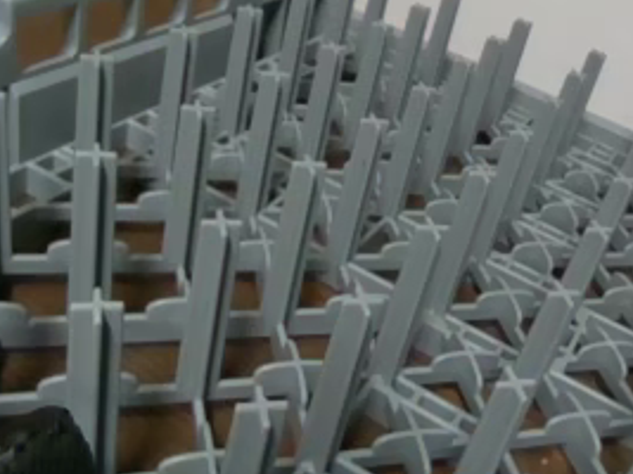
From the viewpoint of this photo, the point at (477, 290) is 0.384 metres away.
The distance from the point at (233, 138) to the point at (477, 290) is 0.160 metres.
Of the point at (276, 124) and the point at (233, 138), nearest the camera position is the point at (276, 124).
